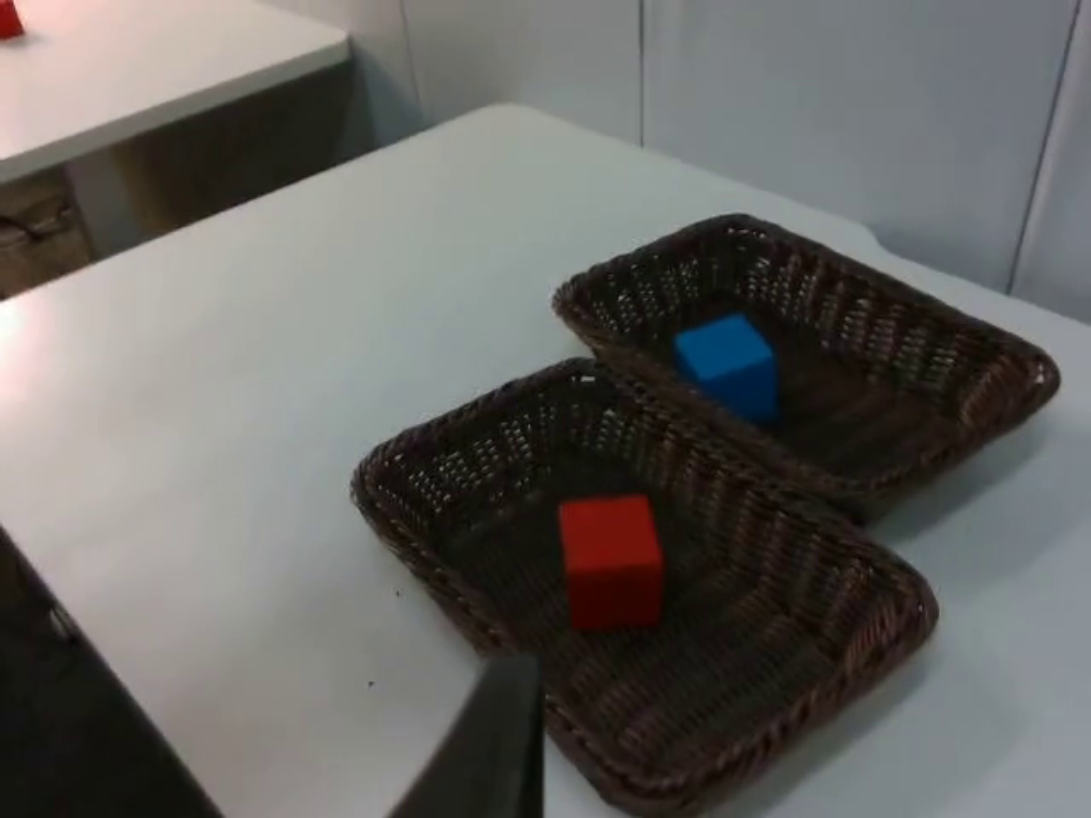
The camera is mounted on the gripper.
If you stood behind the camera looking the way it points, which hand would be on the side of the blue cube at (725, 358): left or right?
right
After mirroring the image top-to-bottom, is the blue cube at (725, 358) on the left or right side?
right
